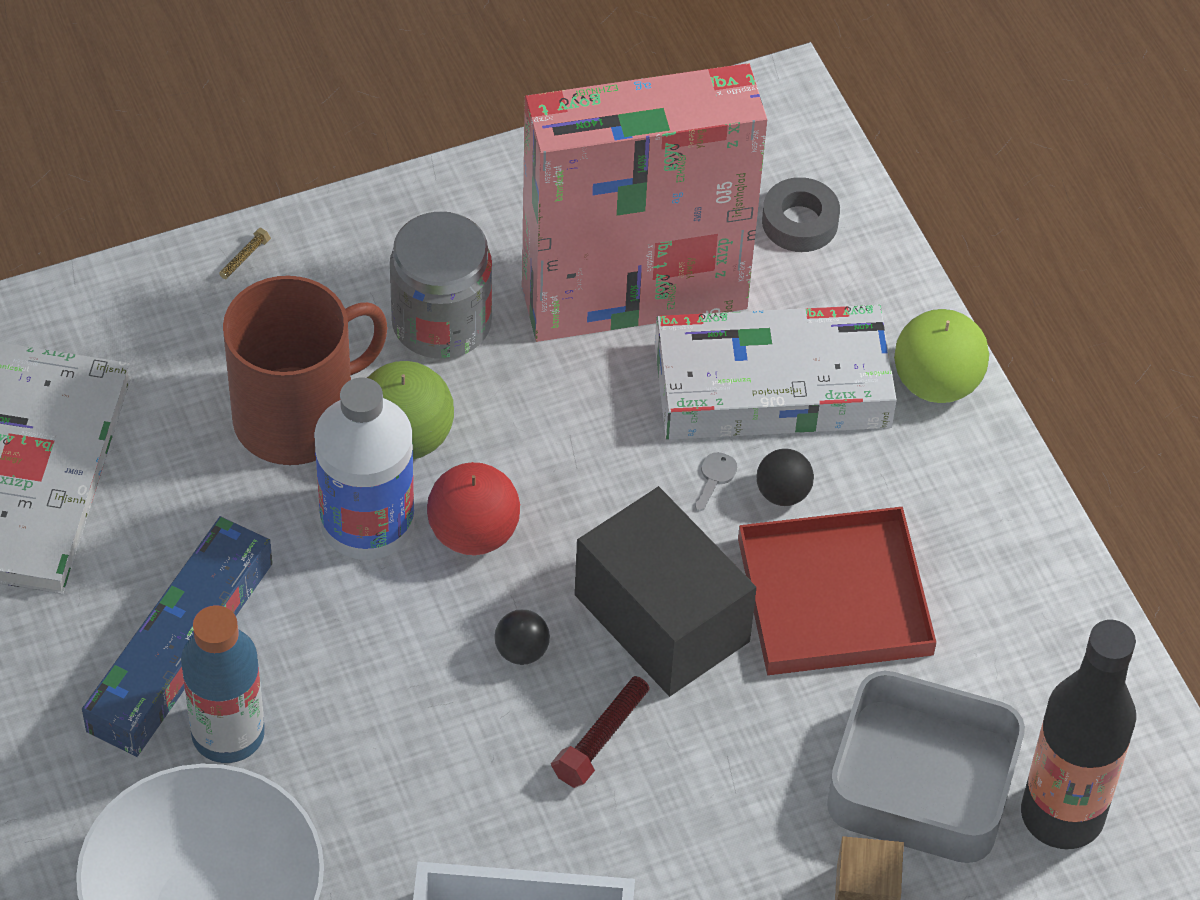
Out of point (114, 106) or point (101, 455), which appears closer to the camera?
point (101, 455)

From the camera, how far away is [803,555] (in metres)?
2.534

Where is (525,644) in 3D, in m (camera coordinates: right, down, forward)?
(-0.053, 0.139, 2.447)

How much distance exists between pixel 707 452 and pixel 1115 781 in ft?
1.400

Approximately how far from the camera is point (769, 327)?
2.611 metres

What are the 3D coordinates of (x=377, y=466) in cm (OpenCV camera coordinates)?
(-15.8, 1.2, 243.3)

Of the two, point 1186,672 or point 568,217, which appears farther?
point 1186,672

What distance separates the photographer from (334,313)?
2.533 meters

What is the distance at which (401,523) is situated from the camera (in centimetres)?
250.6

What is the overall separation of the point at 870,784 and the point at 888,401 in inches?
12.32

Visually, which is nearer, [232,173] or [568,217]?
[568,217]

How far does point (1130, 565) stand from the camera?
138.63 inches

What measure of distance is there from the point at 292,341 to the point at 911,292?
0.486m

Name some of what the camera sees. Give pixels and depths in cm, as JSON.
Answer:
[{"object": "box", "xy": [664, 590], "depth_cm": 242.7}]

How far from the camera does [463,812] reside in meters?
2.406

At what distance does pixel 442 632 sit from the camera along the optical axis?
8.170 feet

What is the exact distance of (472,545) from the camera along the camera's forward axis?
249.3 cm

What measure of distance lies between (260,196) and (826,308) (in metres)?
1.278
